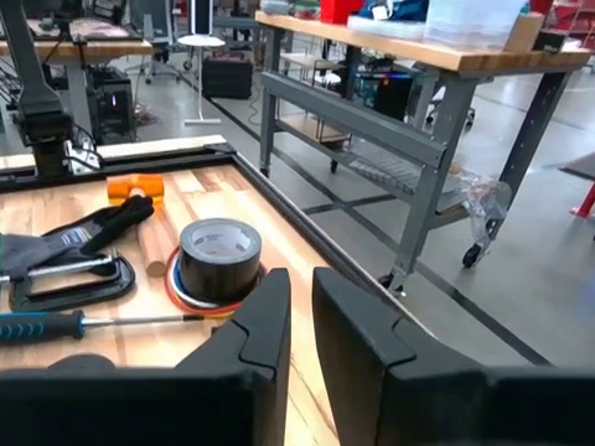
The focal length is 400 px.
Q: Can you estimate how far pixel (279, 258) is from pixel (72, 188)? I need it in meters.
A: ~0.439m.
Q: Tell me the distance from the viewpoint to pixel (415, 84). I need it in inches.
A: ~140.3in.
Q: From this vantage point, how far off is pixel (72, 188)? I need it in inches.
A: ~29.0in.
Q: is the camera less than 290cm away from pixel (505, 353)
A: Yes.
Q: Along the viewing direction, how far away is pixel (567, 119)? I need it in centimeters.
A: ~454.1cm.
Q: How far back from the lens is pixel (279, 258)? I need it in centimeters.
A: ~62.1cm.
